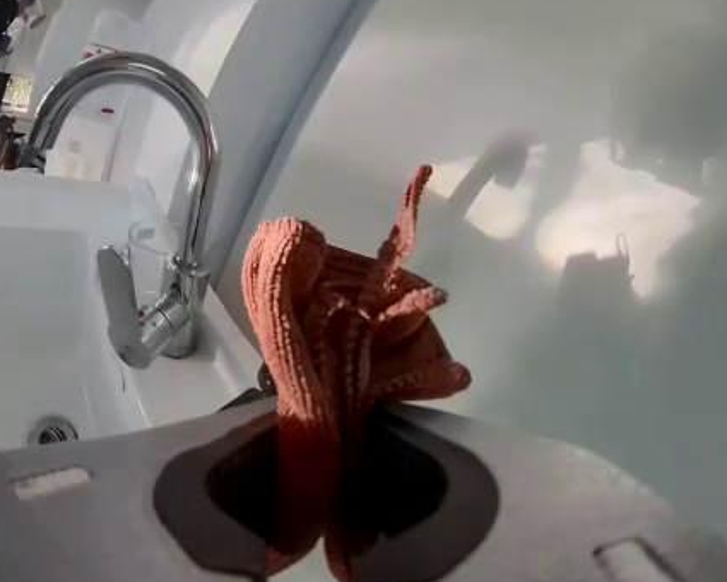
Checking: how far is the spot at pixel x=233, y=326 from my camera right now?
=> Around 10.5 in.
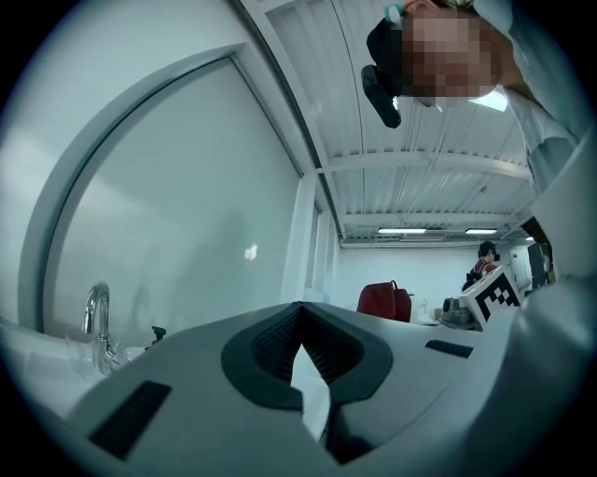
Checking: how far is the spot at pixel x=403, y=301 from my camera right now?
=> Around 5.9 in.
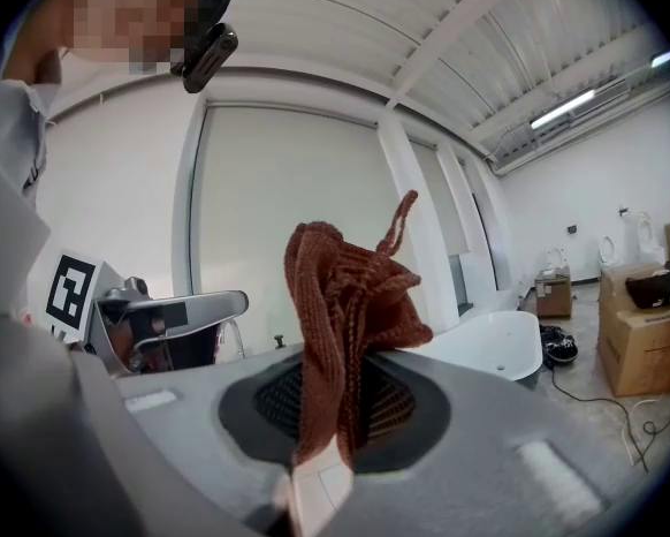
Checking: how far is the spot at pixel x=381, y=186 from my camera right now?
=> Around 53.4 in.
